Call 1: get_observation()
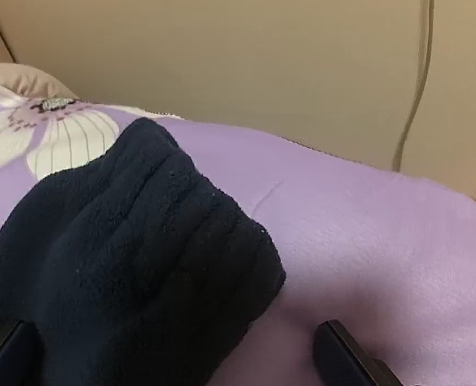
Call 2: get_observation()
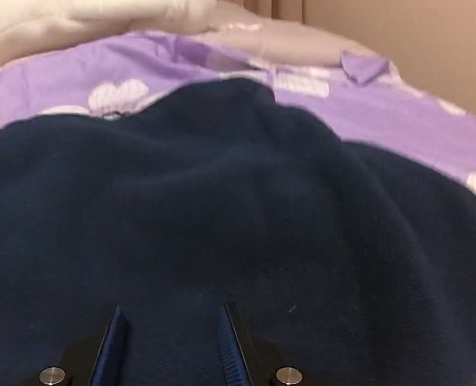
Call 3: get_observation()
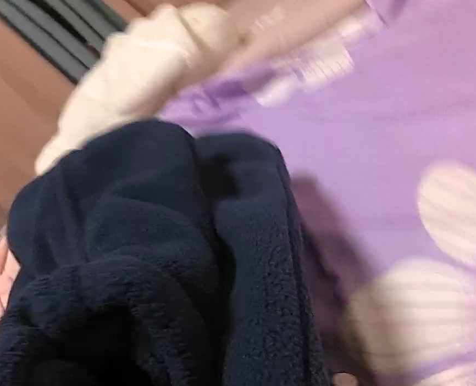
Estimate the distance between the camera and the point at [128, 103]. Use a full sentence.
Looking through the camera, the point at [128, 103] is about 0.612 m away.
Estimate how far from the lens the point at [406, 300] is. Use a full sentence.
From where the picture was taken, the point at [406, 300] is about 0.160 m away.
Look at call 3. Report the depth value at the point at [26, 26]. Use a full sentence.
From the look of it, the point at [26, 26] is 1.102 m from the camera.
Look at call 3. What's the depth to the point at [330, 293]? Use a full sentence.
From where the picture was taken, the point at [330, 293] is about 0.196 m away.
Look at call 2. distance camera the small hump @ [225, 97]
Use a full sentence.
From the look of it, the small hump @ [225, 97] is 0.236 m from the camera.
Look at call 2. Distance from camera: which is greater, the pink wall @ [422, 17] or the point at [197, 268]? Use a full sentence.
Of the pink wall @ [422, 17] and the point at [197, 268], the one with the larger depth is the pink wall @ [422, 17].
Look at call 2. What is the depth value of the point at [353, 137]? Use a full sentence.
From the lens, the point at [353, 137] is about 0.349 m away.
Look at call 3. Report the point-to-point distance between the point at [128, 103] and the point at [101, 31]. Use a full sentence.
In the real scene, the point at [128, 103] and the point at [101, 31] are separated by 0.817 m, point to point.
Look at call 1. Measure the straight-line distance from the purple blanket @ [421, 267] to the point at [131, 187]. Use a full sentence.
distance from the purple blanket @ [421, 267] to the point at [131, 187] is roughly 0.113 m
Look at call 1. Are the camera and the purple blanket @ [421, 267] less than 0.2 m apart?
yep
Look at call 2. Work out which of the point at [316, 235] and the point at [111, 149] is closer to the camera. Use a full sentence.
Checking the point at [316, 235] against the point at [111, 149], the one with less depth is the point at [316, 235].
